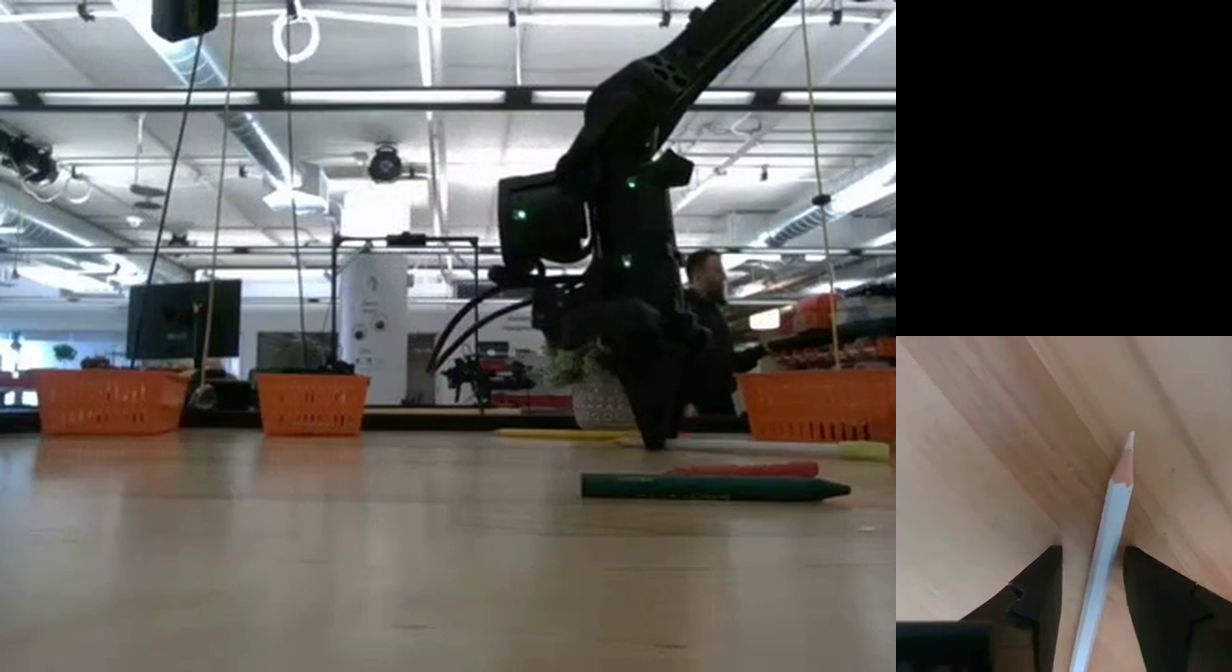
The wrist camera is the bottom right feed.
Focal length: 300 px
what depth is the whitish pencil @ (1107, 524) at
(in centimetres) 8.9 centimeters
What vertical jog, in the gripper frame, puts the fingertips in line with the whitish pencil @ (1107, 524)? (in centimetres) Up: 1.9 centimeters
